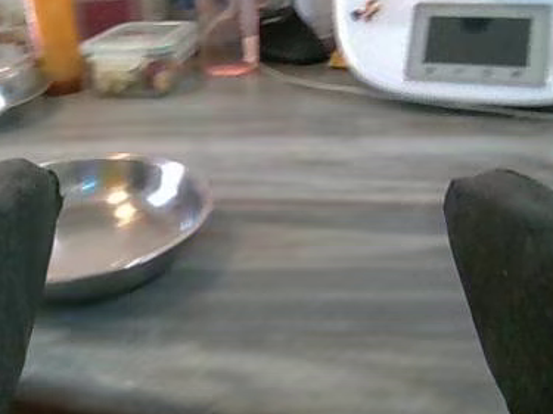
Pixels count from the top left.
- 3D distance between the spot at pixel column 462, row 184 and the spot at pixel column 518, row 155: 42.8 centimetres
- estimated depth of the spot at pixel column 401, row 332: 29.7 centimetres
- range to the spot at pixel column 269, row 408: 25.3 centimetres
- the spot at pixel column 518, row 155 vs the spot at pixel column 375, row 404 farther: the spot at pixel column 518, row 155
- the spot at pixel column 423, row 46 range from camera: 58.8 centimetres
